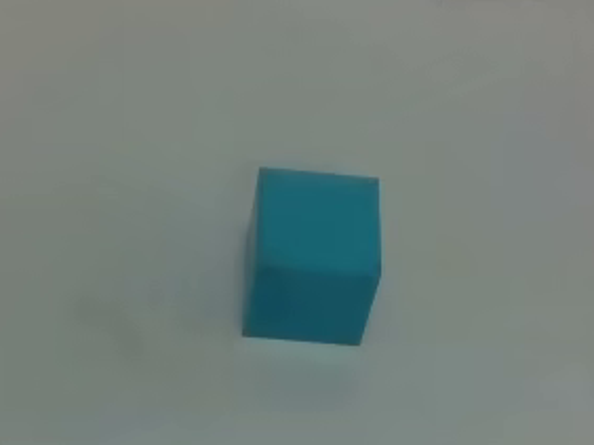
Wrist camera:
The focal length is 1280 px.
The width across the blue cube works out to 4.3 cm.
